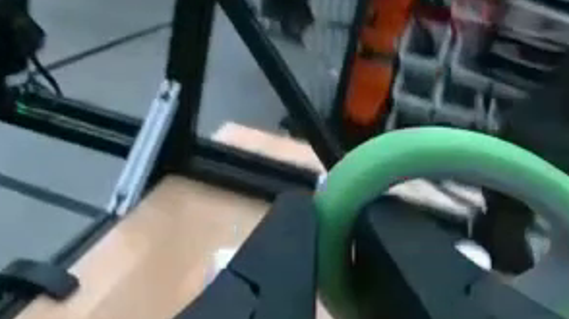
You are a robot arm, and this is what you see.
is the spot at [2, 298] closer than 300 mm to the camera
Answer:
No
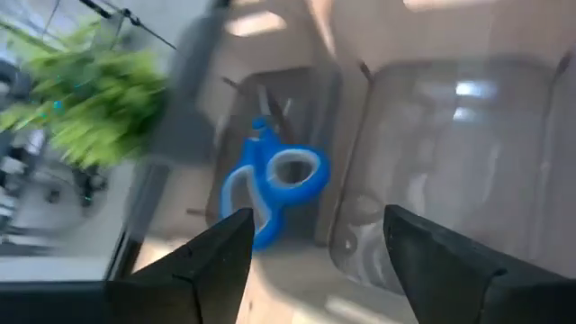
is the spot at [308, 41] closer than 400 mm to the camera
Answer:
Yes
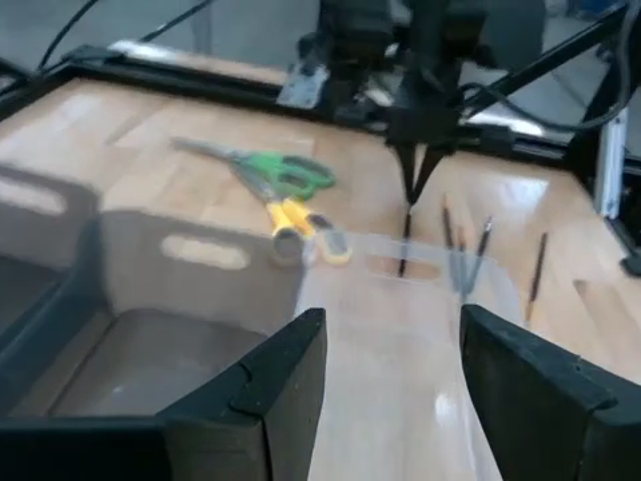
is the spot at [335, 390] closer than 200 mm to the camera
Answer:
No
